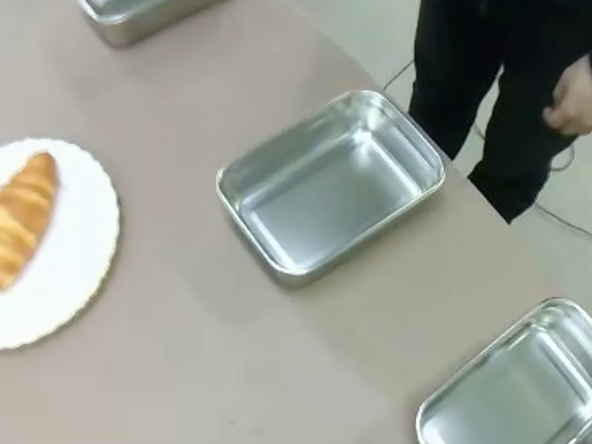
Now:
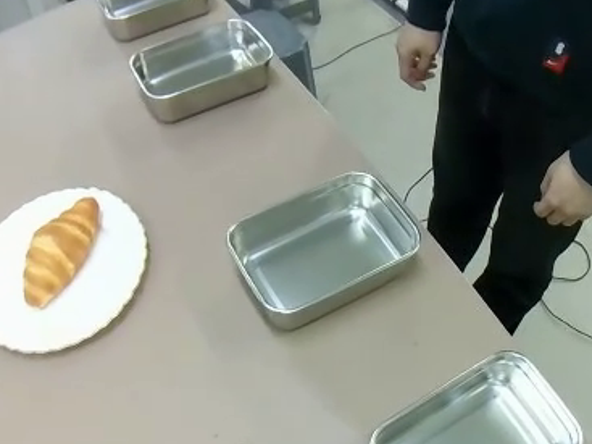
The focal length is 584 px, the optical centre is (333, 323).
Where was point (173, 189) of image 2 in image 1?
[139, 127]
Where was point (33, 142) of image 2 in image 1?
out of view
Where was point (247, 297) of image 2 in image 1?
[247, 253]
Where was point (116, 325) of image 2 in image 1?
[95, 303]
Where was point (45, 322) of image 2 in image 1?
[11, 308]
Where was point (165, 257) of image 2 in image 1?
[140, 211]
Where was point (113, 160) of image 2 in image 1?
[64, 99]
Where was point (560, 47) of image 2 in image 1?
out of view
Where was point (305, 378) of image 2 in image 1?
[325, 343]
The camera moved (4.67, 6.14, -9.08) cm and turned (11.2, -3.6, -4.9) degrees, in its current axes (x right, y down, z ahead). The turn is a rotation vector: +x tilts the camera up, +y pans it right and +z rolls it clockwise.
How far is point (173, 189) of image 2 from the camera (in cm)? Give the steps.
Same point in image 1: (139, 127)
Lens distortion: too large to triangulate
Depth by eye ≈ 69.6 cm
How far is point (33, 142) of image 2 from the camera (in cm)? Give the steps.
Same point in image 1: out of view, so can't triangulate
Depth by eye ≈ 73.1 cm
